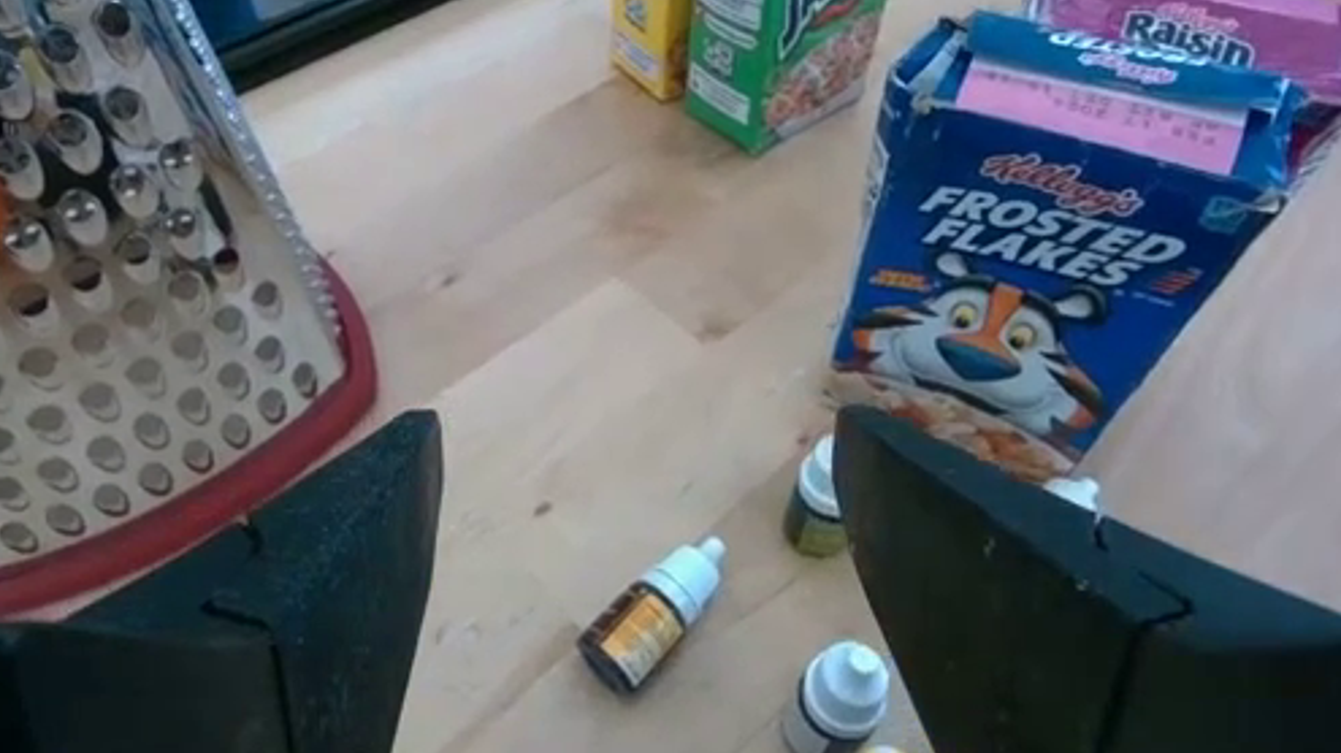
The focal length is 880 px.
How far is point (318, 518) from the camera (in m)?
0.07
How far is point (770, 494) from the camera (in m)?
0.26
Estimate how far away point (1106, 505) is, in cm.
25.4
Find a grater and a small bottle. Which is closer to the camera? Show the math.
Grater: pixel (12, 285), depth ≈ 19.7 cm
Small bottle: pixel (637, 629), depth ≈ 22.0 cm
Compare the depths: 19.7 < 22.0
Answer: grater
